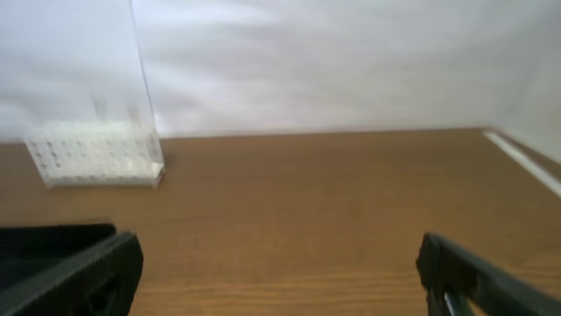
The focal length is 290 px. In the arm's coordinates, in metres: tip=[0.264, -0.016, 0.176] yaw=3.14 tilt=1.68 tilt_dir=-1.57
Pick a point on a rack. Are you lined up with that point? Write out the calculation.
Rack: at (95, 155)
Where the gripper would land, going straight down: below the picture
Gap right in the picture ≈ -0.303 m
Gap up in the picture ≈ 0.294 m
Picture right, in the arm's axes = (cos(yaw), sin(yaw)) = (cos(3.14), sin(3.14)) = (-1.000, 0.002)
Picture up, in the arm's axes = (-sin(yaw), cos(yaw)) = (-0.002, -1.000)
Move = gap right * picture right + gap up * picture up = -0.303 * (-1.000, 0.002) + 0.294 * (-0.002, -1.000) = (0.302, -0.295) m
Goal = tip + move = (0.264, -0.016) + (0.302, -0.295) = (0.566, -0.311) m
Distance to move = sqrt(0.302^2 + (-0.295)^2) = 0.422 m
Lined up (within 0.02 m)? 0.422 >= 0.02, so no
